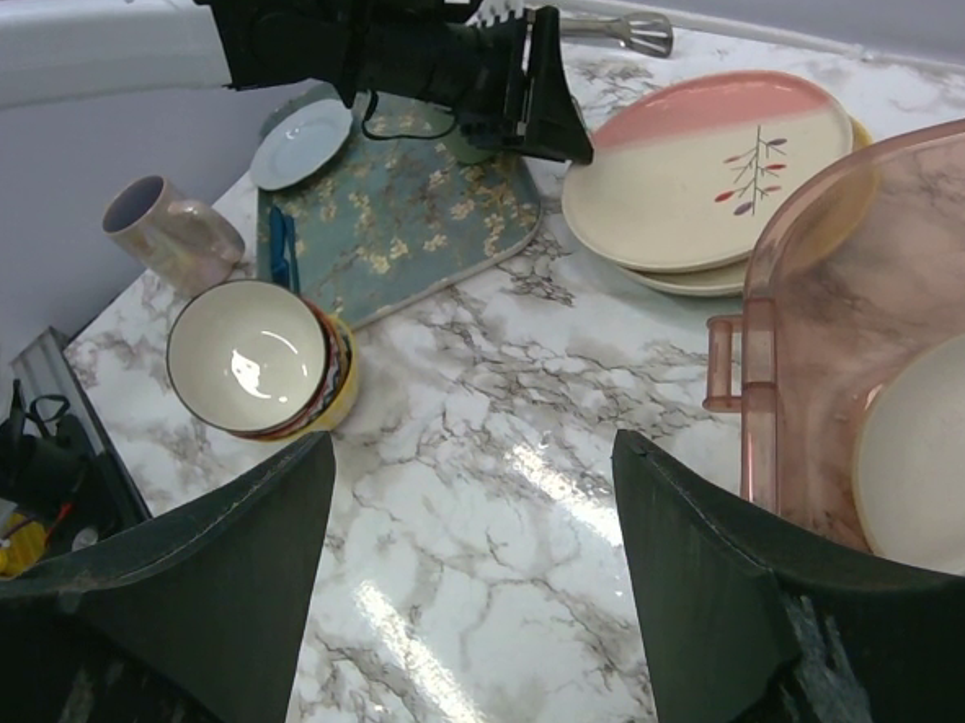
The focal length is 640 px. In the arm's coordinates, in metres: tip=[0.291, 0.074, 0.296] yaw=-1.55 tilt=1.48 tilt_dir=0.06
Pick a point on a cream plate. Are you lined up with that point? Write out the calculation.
Cream plate: pixel (951, 457)
Where the gripper would land if lowered vertically: (663, 656)
Gap right in the picture: about 0.163 m
Gap up in the picture: about 0.071 m
Picture right, in the arm's axes = (cos(yaw), sin(yaw)) = (cos(-1.55), sin(-1.55)) = (0.021, -1.000)
Picture up, in the arm's axes = (-sin(yaw), cos(yaw)) = (1.000, 0.021)
Move = gap right * picture right + gap up * picture up = 0.163 * (0.021, -1.000) + 0.071 * (1.000, 0.021) = (0.074, -0.162) m
Goal = tip + move = (0.291, 0.074) + (0.074, -0.162) = (0.365, -0.088) m
Distance to move = sqrt(0.074^2 + (-0.162)^2) = 0.178 m
Lined up (within 0.02 m)? 0.178 >= 0.02, so no
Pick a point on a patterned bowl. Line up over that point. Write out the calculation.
Patterned bowl: pixel (257, 359)
Where the gripper would land if lowered vertically: (663, 656)
Gap right in the picture: about -0.250 m
Gap up in the picture: about 0.202 m
Picture right, in the arm's axes = (cos(yaw), sin(yaw)) = (cos(-1.55), sin(-1.55)) = (0.021, -1.000)
Picture up, in the arm's axes = (-sin(yaw), cos(yaw)) = (1.000, 0.021)
Move = gap right * picture right + gap up * picture up = -0.250 * (0.021, -1.000) + 0.202 * (1.000, 0.021) = (0.197, 0.254) m
Goal = tip + move = (0.291, 0.074) + (0.197, 0.254) = (0.488, 0.328) m
Distance to move = sqrt(0.197^2 + 0.254^2) = 0.321 m
Already lined up (within 0.02 m)? 0.321 >= 0.02, so no
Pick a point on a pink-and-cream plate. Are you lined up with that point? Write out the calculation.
Pink-and-cream plate: pixel (706, 168)
Where the gripper would land if lowered vertically: (663, 656)
Gap right in the picture: about 0.092 m
Gap up in the picture: about 0.341 m
Picture right, in the arm's axes = (cos(yaw), sin(yaw)) = (cos(-1.55), sin(-1.55)) = (0.021, -1.000)
Picture up, in the arm's axes = (-sin(yaw), cos(yaw)) = (1.000, 0.021)
Move = gap right * picture right + gap up * picture up = 0.092 * (0.021, -1.000) + 0.341 * (1.000, 0.021) = (0.343, -0.085) m
Goal = tip + move = (0.291, 0.074) + (0.343, -0.085) = (0.634, -0.011) m
Distance to move = sqrt(0.343^2 + (-0.085)^2) = 0.353 m
Lined up (within 0.02 m)? 0.353 >= 0.02, so no
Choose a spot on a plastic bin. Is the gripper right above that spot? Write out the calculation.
Plastic bin: pixel (820, 292)
Where the gripper would land if lowered vertically: (663, 656)
Gap right in the picture: about 0.145 m
Gap up in the picture: about 0.223 m
Picture right, in the arm's axes = (cos(yaw), sin(yaw)) = (cos(-1.55), sin(-1.55)) = (0.021, -1.000)
Picture up, in the arm's axes = (-sin(yaw), cos(yaw)) = (1.000, 0.021)
Move = gap right * picture right + gap up * picture up = 0.145 * (0.021, -1.000) + 0.223 * (1.000, 0.021) = (0.226, -0.140) m
Goal = tip + move = (0.291, 0.074) + (0.226, -0.140) = (0.517, -0.066) m
Distance to move = sqrt(0.226^2 + (-0.140)^2) = 0.266 m
Lined up (within 0.02 m)? 0.266 >= 0.02, so no
